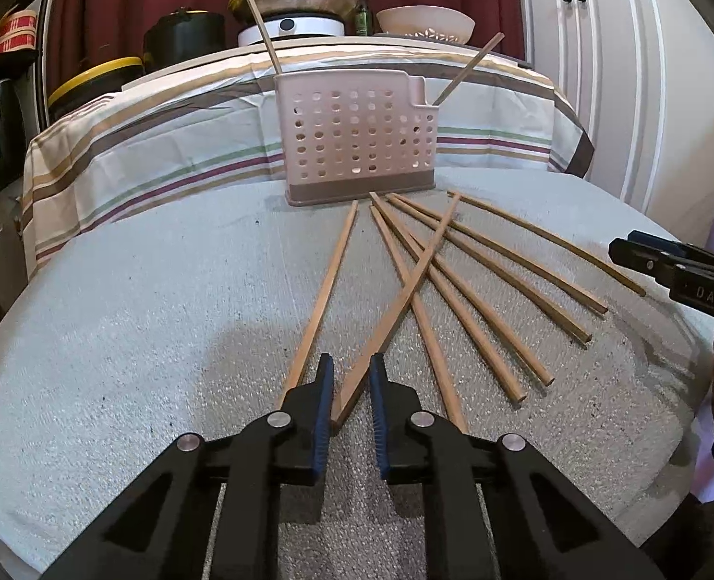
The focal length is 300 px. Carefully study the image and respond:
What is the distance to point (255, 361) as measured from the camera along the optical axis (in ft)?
0.461

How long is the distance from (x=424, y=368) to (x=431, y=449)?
73mm

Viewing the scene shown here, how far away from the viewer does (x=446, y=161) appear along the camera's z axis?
51.6 centimetres

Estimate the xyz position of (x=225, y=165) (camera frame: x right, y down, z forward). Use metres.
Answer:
(-0.225, -0.215, 0.443)

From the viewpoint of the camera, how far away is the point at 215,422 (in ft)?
0.365

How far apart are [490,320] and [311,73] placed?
0.264 meters

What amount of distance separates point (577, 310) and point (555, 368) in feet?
0.201

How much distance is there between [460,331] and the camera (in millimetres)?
154

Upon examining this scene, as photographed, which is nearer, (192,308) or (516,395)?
(516,395)

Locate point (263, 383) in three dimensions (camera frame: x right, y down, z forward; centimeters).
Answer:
(-4.4, 4.4, 13.0)

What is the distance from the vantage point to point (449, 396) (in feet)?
0.388

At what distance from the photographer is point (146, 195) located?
430mm

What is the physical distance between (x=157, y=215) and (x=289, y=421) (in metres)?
0.377

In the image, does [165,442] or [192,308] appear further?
[192,308]

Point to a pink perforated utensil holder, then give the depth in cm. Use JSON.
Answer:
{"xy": [357, 138], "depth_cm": 28.1}

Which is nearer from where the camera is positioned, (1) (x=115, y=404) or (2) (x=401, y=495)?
(2) (x=401, y=495)

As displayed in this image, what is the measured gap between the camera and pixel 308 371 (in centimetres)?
13.4

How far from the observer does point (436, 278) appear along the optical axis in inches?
7.28
